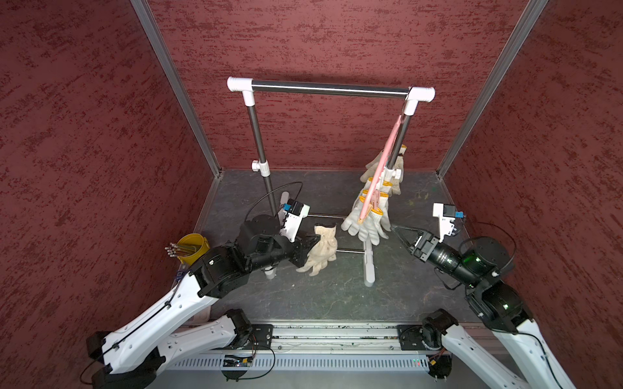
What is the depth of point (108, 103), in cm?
62.2
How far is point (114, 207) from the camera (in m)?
0.637
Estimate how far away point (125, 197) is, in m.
0.680
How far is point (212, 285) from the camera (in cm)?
41.2
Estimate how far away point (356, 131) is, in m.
1.068
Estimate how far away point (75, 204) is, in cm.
54.0
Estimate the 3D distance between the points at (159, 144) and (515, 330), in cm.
108.8
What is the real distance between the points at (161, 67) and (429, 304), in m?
1.265
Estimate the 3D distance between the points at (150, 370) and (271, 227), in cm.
35.0
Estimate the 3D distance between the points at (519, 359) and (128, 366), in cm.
69.4
